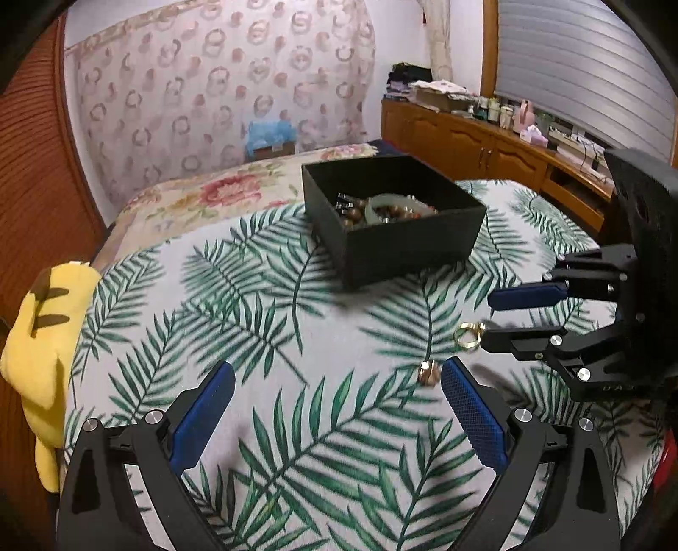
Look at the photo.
Query: What is the true 3D distance from the floral cover near (x=204, y=195) to the pearl near (x=467, y=336) (centimetres)? Tell me briefly.
Result: I get 112.4cm.
Query: What's the camera's distance to the black box near (x=394, y=250) (centimetres)? Tell me briefly.
Result: It's roughly 18.3cm from the lens.
Query: How far does the camera sit from the surface at (x=444, y=164) (centimetres)? Tell me briefly.
Result: It's about 149.9cm away.
Query: Quick check: how far is the surface at (x=401, y=183) from the black box near (x=394, y=250) (centimetres)? Tell me briefly.
Result: Approximately 13.5cm.
Query: How distant is the surface at (x=444, y=164) from the surface at (x=141, y=180) (centimetres)? Tell me briefly.
Result: About 220.6cm apart.
